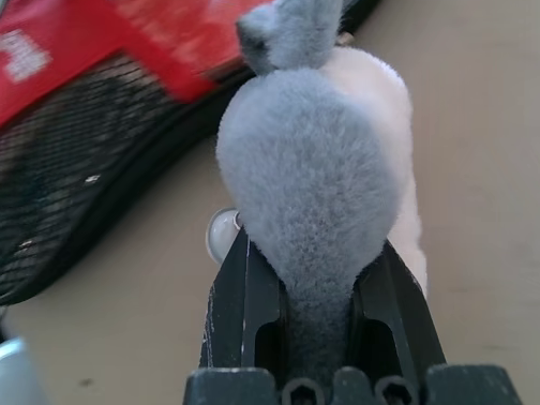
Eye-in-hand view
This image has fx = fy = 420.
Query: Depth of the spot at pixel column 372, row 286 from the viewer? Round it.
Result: Roughly 9 centimetres from the viewpoint.
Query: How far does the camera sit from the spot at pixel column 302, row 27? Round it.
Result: Roughly 9 centimetres from the viewpoint.
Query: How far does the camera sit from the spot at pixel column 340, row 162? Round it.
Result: 8 centimetres or so.
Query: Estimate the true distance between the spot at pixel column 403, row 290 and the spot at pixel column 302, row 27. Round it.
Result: Looks like 6 centimetres.
